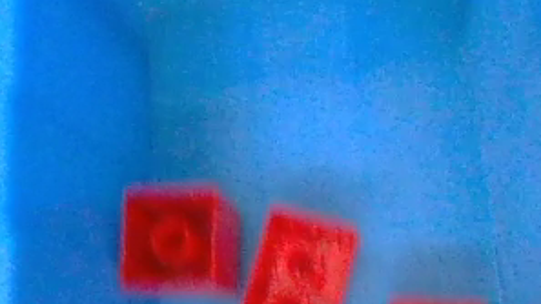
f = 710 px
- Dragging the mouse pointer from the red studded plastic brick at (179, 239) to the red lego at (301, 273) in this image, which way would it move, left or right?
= right
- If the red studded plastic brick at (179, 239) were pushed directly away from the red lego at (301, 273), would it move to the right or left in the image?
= left
